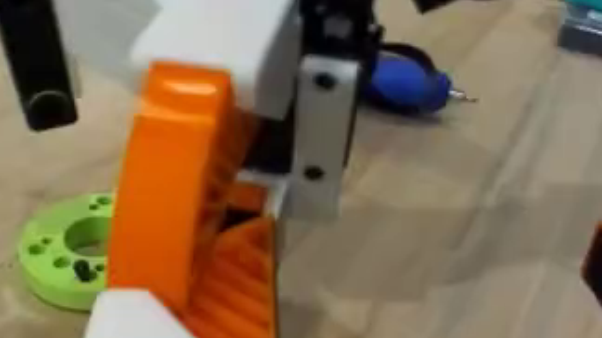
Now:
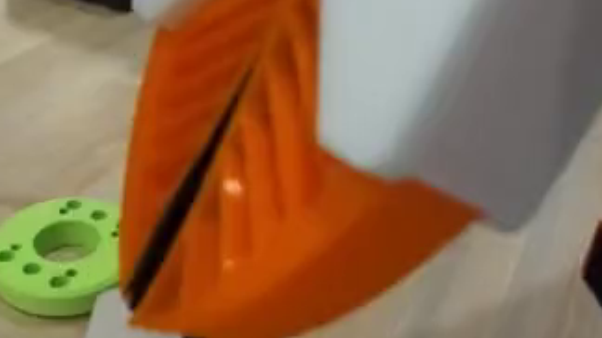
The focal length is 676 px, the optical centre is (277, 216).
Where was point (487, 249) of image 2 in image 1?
[514, 258]
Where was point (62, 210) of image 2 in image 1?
[92, 206]
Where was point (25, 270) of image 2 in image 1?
[55, 263]
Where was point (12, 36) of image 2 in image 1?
hidden
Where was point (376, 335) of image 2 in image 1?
out of view
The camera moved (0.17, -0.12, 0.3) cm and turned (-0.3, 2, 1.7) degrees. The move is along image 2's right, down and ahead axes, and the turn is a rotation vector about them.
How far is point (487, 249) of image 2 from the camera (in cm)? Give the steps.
In image 1: (514, 258)
Lens distortion: small
With the camera's turn undone = (514, 258) rotated by (0.3, -2, -1.7) degrees = (489, 247)
Parallax in x = 489 - 487 = 2 px, too small to triangulate
Depth ≈ 45.9 cm
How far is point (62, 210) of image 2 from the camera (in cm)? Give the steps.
In image 1: (92, 206)
Lens distortion: small
With the camera's turn undone = (92, 206) rotated by (0.3, -2, -1.7) degrees = (66, 208)
Parallax in x = 66 - 62 = 4 px, too small to triangulate
Depth ≈ 42.0 cm
